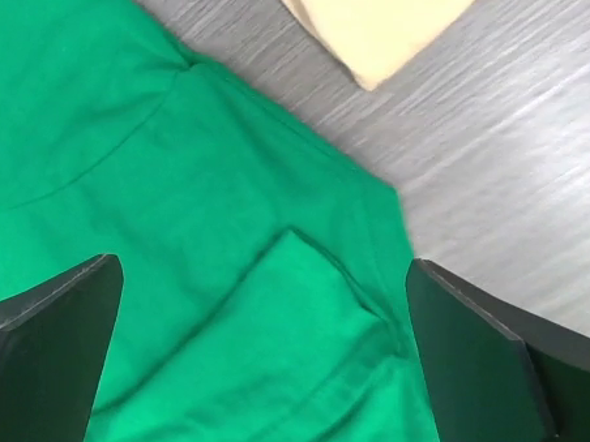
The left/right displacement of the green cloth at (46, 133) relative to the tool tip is 12.4 cm to the left.
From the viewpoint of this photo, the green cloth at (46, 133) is 28.7 cm away.
